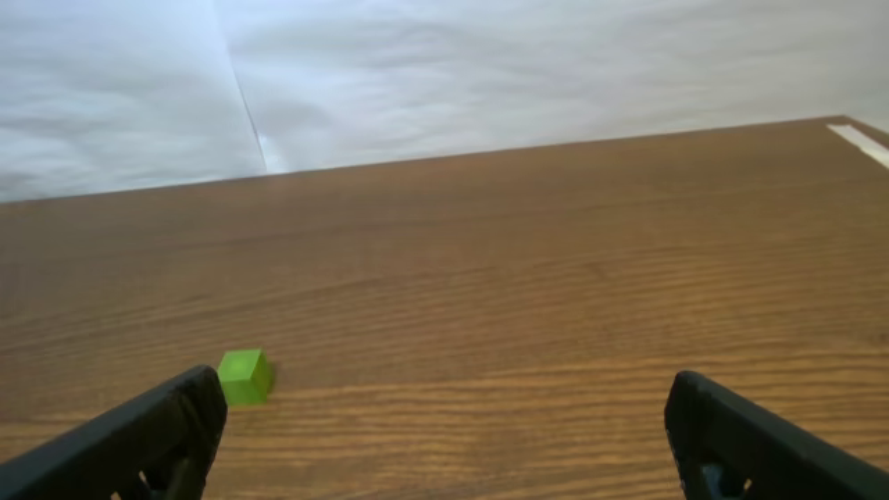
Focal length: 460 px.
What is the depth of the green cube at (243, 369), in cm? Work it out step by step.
Physical span ≈ 3.6 cm
Opposite edges: (242, 350), (246, 404)
Span in the image = √((246 − 242)² + (404 − 350)²) = 54 px
Distance = focal length × physical span / span in the image = 460 × 3.6 / 54 = 30.7 cm
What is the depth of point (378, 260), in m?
0.43
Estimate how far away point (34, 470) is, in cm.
6.0
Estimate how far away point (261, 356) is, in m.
0.31
